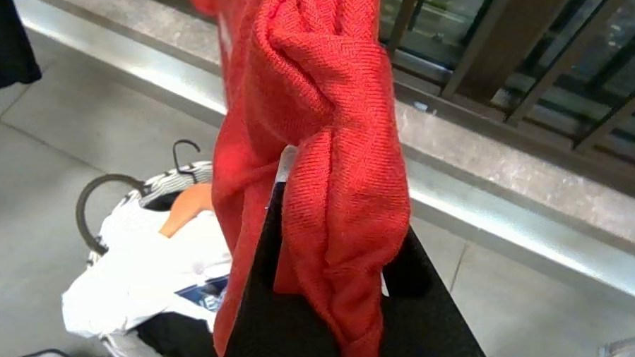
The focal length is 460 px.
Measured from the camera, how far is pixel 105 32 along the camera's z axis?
3.275 ft

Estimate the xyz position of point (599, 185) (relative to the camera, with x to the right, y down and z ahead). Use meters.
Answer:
(0.498, 0.013, 0.836)

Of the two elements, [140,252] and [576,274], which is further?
[576,274]

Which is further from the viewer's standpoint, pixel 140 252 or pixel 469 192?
pixel 469 192

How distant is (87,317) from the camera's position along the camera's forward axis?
1.961ft

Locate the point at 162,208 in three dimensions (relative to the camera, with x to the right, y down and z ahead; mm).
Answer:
(-242, 46, 700)

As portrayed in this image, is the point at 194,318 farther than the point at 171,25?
No

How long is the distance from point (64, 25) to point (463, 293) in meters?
1.093

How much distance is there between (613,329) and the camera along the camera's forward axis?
0.946 meters

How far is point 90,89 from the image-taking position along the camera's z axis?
1.080m

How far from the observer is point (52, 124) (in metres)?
1.033

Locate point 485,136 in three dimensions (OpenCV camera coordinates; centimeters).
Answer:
(30.3, -7.7, 84.5)

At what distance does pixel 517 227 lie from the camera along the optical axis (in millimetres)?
978

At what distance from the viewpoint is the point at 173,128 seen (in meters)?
1.055

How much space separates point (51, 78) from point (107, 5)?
0.967ft

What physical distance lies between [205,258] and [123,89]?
0.644 m

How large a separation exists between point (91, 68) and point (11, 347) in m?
0.660

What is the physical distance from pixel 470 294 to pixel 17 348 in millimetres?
898

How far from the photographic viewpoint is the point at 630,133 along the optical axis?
800 millimetres

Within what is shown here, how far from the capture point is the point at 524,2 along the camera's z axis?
27.35 inches

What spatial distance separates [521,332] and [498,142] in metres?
0.391
